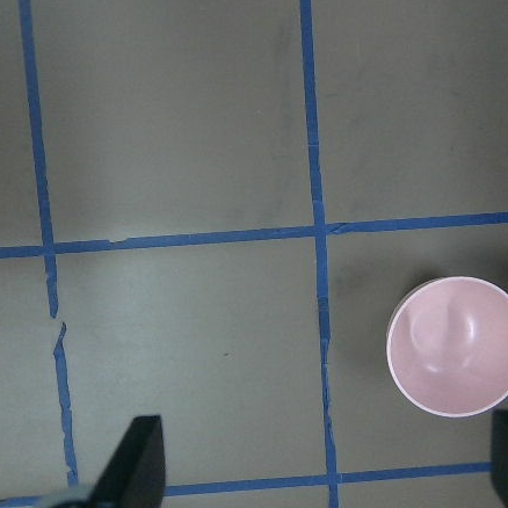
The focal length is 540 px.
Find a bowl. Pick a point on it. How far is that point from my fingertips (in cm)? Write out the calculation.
Where the fingertips would meet: pixel (324, 425), depth ≈ 16.0 cm
Bowl: pixel (458, 334), depth ≈ 49.6 cm
Forward = object depth − fingertip depth = 49.6 − 16.0 = 33.6 cm
Right of the fingertips ≈ 14.9 cm
Down from the fingertips ≈ 3.7 cm
Distance = √(forward² + right² + down²) = √(33.6² + 14.9² + 3.7²) = 36.9 cm
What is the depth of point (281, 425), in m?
0.501
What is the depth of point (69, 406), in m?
0.494
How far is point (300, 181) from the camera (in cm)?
48.2
